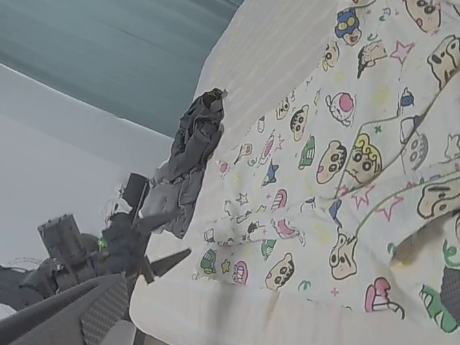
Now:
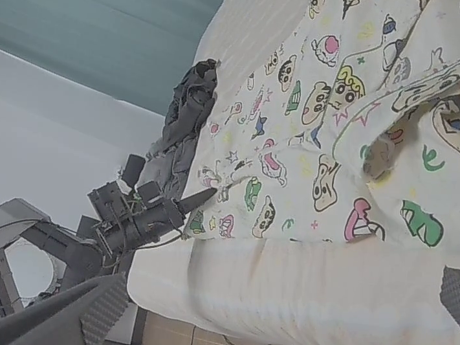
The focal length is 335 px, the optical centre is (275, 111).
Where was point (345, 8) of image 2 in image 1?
[360, 66]
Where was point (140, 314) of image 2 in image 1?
[140, 335]
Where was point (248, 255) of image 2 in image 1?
[263, 304]
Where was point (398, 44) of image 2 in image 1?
[416, 119]
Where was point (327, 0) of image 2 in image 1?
[341, 55]
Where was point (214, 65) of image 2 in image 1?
[220, 96]
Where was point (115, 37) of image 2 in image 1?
[118, 56]
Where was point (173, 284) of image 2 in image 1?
[180, 318]
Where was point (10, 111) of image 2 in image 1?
[11, 127]
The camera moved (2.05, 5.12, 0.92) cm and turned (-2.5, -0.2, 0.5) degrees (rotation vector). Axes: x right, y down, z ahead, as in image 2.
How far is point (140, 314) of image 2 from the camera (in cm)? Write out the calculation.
Match in image 1: (140, 335)
Lens distortion: too large to triangulate
Depth by eye: about 241.4 cm
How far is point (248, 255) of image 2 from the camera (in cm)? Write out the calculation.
Match in image 1: (263, 304)
Lens distortion: too large to triangulate
Depth by eye: about 39.2 cm
